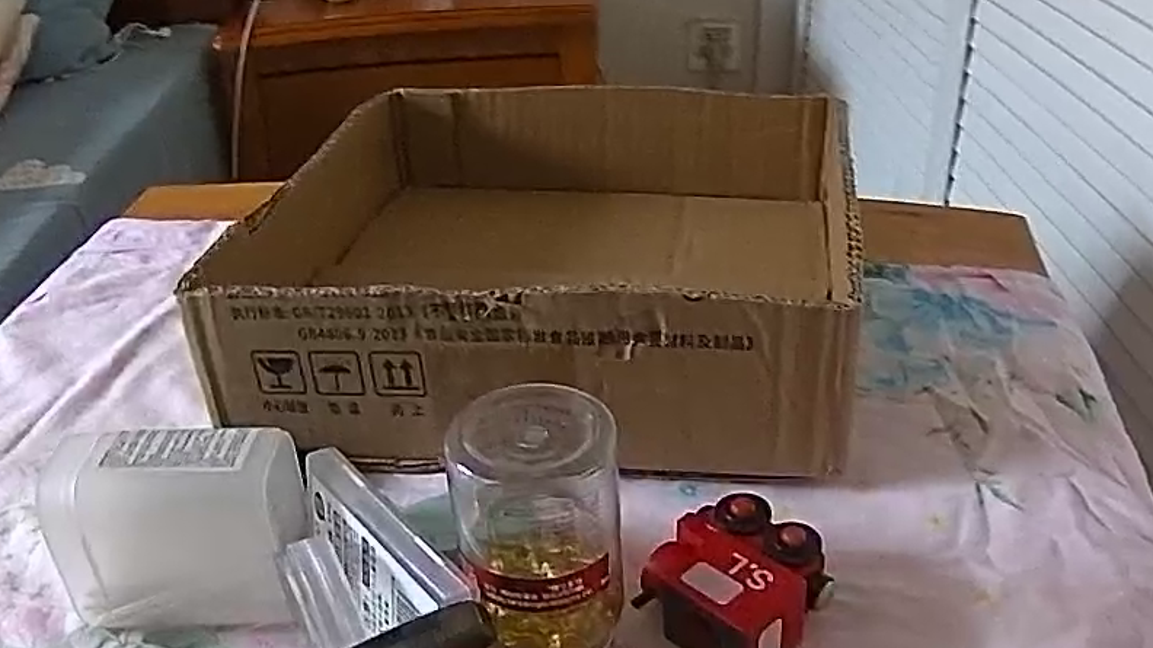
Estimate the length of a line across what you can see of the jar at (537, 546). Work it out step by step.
Physical size ≈ 4.2 cm
Edges: (462, 551), (619, 542)
Apparent size = √((619 - 462)² + (551 - 542)²) = 157 px
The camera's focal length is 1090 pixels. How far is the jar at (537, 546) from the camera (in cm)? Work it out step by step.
Distance = focal length · physical size / apparent size = 1090 · 4.2 / 157 = 29.2 cm
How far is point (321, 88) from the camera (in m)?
1.23
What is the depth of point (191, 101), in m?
1.14
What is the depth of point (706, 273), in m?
0.52
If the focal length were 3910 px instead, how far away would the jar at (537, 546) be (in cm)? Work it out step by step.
Distance = focal length · physical size / apparent size = 3910 · 4.2 / 157 = 104.6 cm
